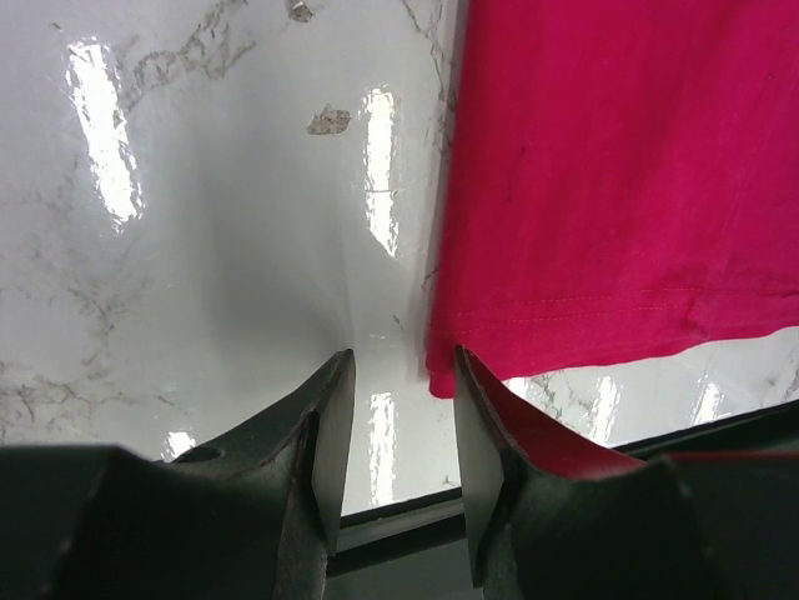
From the end effector fingertips to the red cloth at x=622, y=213 it is 3.4 inches.
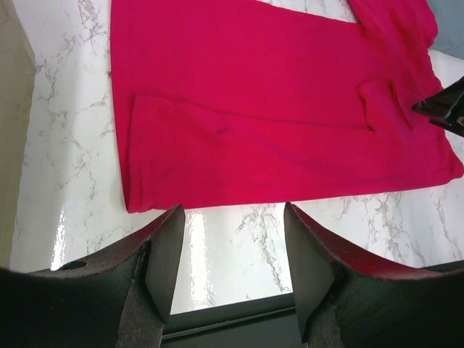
From the end effector fingertips to the red cloth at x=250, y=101 it is 11.1 inches.
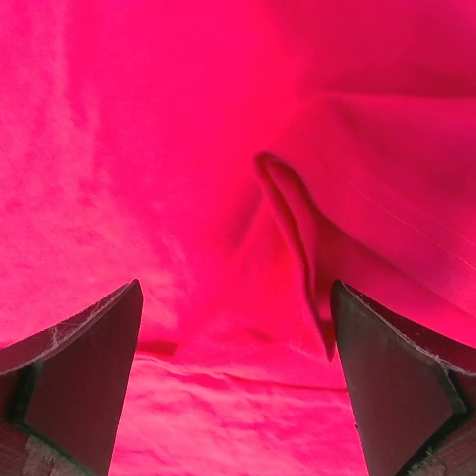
From the end effector fingertips to the red cloth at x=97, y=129 it is 3.5 inches.
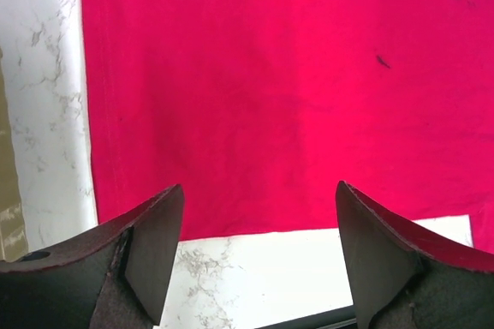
From the end effector fingertips to the red cloth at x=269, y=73 it is 7.5 inches.
